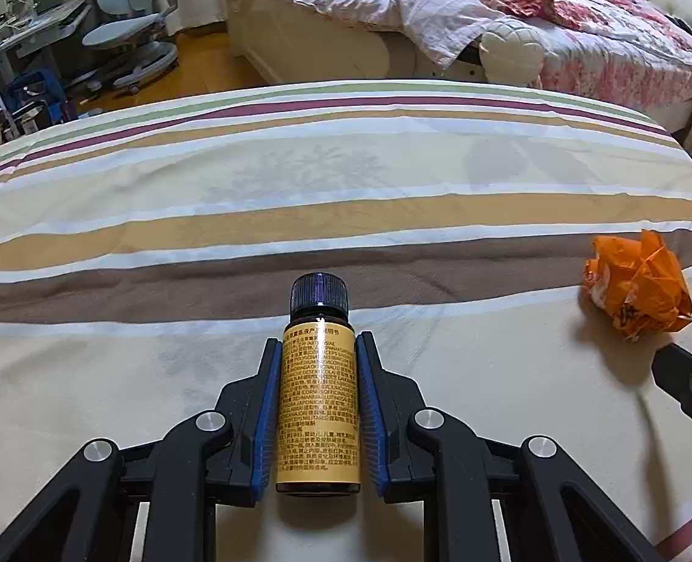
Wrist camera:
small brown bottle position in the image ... 318,397
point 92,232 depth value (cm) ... 16.3
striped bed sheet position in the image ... 130,237
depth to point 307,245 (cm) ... 16.0
